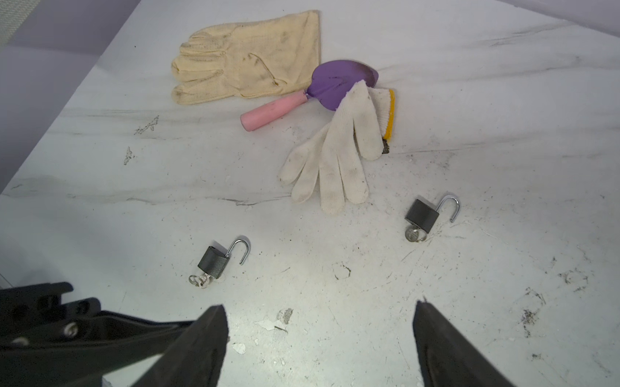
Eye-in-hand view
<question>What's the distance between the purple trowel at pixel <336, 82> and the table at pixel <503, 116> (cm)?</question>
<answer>23.0</answer>
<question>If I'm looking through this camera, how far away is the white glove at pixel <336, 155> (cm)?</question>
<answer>33.0</answer>
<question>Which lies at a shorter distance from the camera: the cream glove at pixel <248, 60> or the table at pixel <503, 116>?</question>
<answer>table</answer>
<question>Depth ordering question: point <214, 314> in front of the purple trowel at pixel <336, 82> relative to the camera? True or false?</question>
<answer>True.</answer>
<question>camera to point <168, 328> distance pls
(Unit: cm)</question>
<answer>10.9</answer>
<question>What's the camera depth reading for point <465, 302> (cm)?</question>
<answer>29.1</answer>
